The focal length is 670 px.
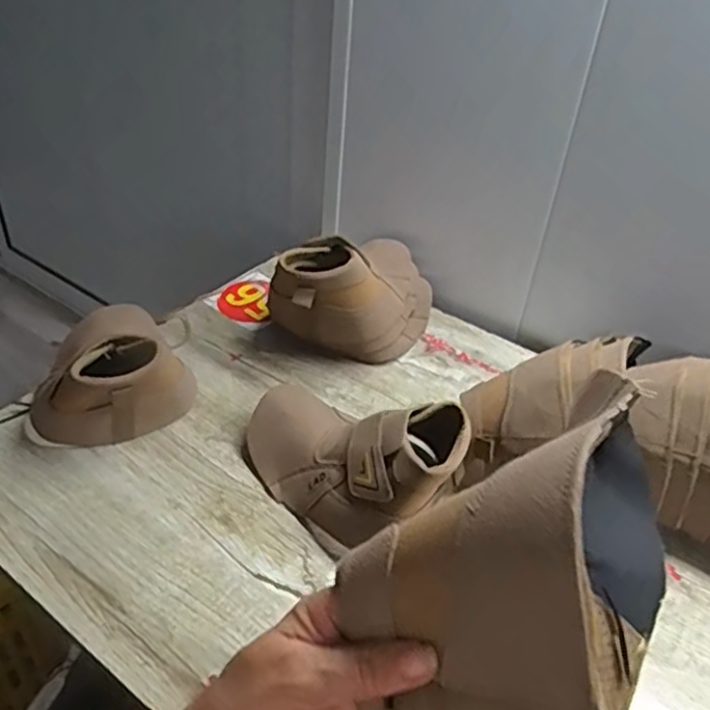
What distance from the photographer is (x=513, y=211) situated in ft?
2.760

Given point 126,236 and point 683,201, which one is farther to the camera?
point 126,236

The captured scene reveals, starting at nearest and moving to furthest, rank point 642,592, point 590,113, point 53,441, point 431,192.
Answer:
point 642,592 → point 53,441 → point 590,113 → point 431,192

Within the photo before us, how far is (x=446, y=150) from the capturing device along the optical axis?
2.903ft

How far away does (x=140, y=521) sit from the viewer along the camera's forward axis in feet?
2.017

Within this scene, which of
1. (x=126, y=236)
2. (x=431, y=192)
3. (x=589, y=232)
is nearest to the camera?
(x=589, y=232)

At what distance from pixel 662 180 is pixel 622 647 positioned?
0.596 metres

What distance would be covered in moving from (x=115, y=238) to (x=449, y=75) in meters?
1.348

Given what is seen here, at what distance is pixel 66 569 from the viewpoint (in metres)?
0.570

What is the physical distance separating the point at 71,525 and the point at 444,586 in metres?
0.449

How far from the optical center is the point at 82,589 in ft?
1.823

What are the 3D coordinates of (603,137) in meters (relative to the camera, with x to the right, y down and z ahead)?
(0.281, -0.246, 0.754)

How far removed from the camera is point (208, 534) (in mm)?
611

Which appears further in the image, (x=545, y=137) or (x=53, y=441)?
(x=545, y=137)

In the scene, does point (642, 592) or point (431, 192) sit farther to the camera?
point (431, 192)

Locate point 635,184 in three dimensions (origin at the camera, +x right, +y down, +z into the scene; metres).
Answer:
(0.326, -0.198, 0.777)

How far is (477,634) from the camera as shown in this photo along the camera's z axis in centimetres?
26.7

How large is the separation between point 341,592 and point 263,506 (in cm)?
36.4

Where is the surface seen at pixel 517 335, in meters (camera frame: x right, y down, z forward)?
(0.223, -0.027, 0.914)

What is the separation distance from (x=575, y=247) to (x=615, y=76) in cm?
19.7

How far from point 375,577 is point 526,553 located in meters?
0.066

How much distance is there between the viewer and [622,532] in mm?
379

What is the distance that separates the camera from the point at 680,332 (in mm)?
816
